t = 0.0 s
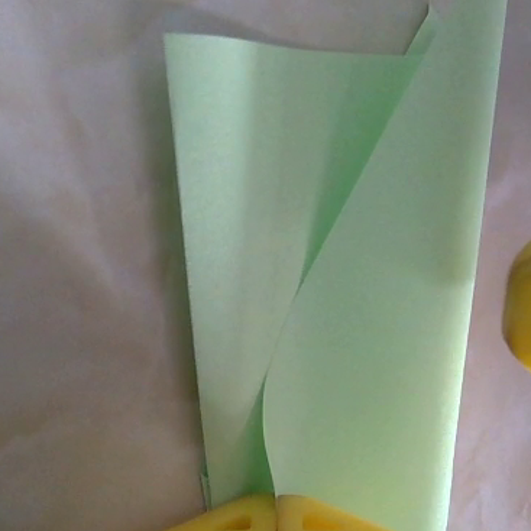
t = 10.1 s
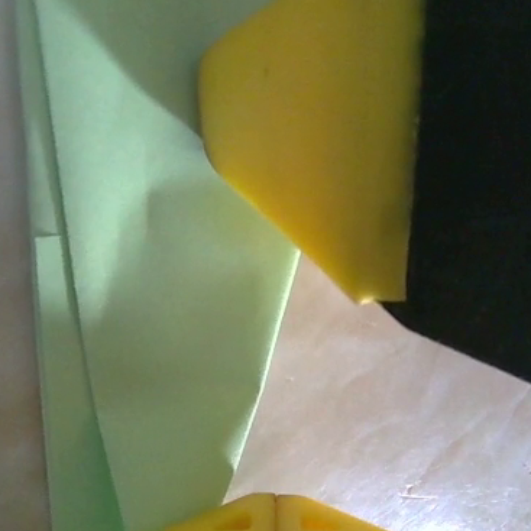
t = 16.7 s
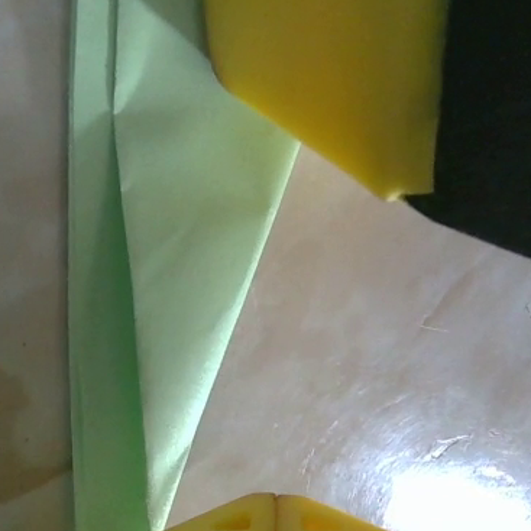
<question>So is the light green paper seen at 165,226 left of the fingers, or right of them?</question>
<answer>left</answer>
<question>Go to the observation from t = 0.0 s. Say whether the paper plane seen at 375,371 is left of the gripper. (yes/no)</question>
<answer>No.</answer>
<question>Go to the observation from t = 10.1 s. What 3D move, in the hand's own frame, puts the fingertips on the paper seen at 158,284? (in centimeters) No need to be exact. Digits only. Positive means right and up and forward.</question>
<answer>[-2, 4, 1]</answer>
